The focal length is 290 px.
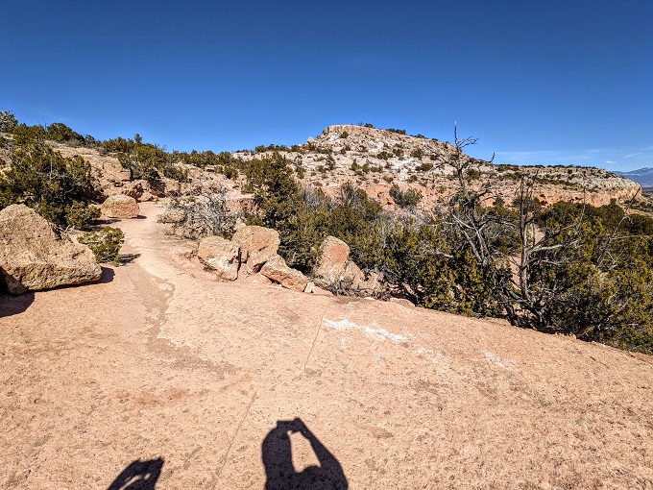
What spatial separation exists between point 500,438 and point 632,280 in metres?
5.54

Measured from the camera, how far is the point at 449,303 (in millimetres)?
7020

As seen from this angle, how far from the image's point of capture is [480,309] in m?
6.93

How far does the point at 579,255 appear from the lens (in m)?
6.84

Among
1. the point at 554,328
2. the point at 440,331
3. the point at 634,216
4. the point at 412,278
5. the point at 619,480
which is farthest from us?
the point at 634,216

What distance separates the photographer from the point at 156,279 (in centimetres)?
718

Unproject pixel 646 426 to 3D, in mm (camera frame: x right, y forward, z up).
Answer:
(3339, 3074, -1887)

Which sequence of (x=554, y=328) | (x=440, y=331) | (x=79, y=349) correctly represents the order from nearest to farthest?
(x=79, y=349)
(x=440, y=331)
(x=554, y=328)

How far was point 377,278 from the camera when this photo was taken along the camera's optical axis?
35.6 feet

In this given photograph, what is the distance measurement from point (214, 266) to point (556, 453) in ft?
25.4

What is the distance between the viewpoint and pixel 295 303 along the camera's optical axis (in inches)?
243

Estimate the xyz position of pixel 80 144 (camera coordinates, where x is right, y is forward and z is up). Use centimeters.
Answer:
(-2490, 2981, 1015)

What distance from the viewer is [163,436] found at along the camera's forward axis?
2928 millimetres

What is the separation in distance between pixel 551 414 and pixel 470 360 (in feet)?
3.67

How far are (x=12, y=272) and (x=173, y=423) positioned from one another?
4.48 metres

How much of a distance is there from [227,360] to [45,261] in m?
4.18

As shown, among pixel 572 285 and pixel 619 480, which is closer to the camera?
pixel 619 480

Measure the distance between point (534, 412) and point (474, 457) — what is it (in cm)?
109

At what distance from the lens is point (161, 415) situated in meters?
3.18

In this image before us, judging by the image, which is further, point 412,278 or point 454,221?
point 412,278

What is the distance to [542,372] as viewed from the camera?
4.00 metres

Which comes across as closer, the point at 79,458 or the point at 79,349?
the point at 79,458

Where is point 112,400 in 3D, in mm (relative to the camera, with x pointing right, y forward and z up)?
(-2416, 3334, -1753)
